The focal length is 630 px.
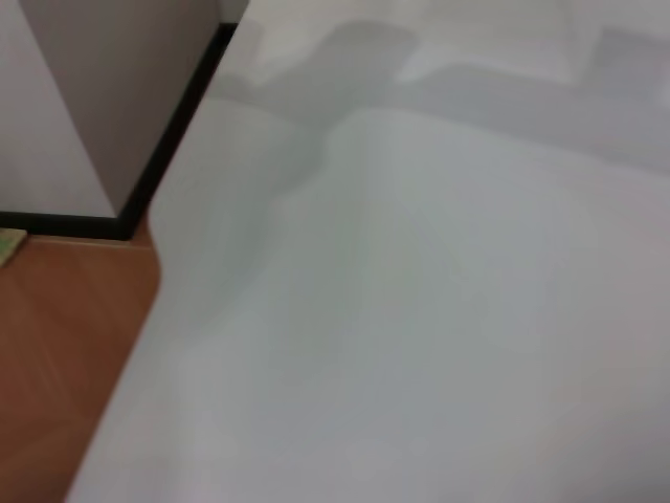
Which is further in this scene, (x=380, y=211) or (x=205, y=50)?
(x=205, y=50)

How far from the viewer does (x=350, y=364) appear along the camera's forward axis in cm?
26.0

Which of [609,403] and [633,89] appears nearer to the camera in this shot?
[609,403]

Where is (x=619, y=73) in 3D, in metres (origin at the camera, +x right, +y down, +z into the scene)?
(0.164, -0.106, 0.378)

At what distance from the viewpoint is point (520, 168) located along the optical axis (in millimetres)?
330

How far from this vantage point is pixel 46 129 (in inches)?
47.38

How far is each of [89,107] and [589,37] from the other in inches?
41.48

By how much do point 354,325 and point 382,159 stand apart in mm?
109

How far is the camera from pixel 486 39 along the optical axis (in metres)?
0.411

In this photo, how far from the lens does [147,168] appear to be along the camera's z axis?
1.461m

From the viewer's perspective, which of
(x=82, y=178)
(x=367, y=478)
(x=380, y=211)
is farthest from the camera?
(x=82, y=178)

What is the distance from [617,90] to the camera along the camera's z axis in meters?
0.368

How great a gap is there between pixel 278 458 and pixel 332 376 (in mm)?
39

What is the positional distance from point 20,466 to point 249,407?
0.965m

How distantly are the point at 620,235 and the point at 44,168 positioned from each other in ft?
4.063

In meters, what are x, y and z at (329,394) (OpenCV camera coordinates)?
(-0.005, 0.056, 0.252)

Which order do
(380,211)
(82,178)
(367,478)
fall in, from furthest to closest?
(82,178), (380,211), (367,478)

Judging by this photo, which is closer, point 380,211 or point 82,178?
point 380,211

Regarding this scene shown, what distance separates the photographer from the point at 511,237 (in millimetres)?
300

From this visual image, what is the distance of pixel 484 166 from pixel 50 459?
0.967m

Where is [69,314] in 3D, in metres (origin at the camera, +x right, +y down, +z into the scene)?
(-0.528, 0.120, 1.240)

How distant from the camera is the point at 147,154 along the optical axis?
4.812 feet

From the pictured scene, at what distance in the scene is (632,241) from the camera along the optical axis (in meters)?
0.295
